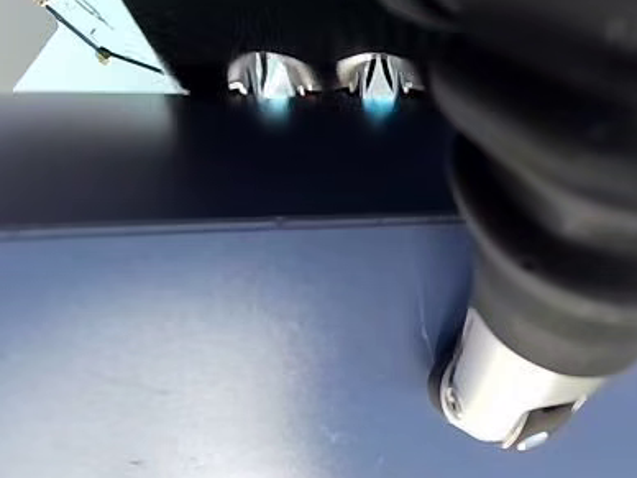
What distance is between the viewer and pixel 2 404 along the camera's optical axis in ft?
0.392

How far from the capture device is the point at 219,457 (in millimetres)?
126

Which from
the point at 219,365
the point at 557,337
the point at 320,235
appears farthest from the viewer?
the point at 219,365

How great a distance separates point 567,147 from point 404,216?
35mm

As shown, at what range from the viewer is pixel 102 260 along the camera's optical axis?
0.091 metres

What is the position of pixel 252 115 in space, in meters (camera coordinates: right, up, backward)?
(-0.012, 0.022, -0.101)

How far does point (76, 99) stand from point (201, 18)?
0.033 metres

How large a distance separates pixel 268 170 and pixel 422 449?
78mm

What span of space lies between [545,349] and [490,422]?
28 millimetres

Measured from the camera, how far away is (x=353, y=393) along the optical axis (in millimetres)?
108

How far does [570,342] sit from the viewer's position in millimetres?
63

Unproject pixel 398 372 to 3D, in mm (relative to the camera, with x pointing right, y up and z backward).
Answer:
(17, -28, -103)

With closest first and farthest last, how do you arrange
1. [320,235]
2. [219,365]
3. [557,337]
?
1. [557,337]
2. [320,235]
3. [219,365]

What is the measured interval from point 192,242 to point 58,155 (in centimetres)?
3.0

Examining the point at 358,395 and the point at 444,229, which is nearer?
the point at 444,229

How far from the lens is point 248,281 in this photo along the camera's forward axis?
0.091 meters

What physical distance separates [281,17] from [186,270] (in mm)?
43

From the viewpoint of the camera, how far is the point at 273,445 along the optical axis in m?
0.121

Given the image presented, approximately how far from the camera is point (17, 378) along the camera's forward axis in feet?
0.372

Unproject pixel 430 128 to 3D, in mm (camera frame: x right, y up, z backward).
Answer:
(21, 21, -95)

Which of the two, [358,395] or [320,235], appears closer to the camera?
[320,235]

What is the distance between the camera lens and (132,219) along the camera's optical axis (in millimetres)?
88

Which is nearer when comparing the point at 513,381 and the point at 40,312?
the point at 513,381
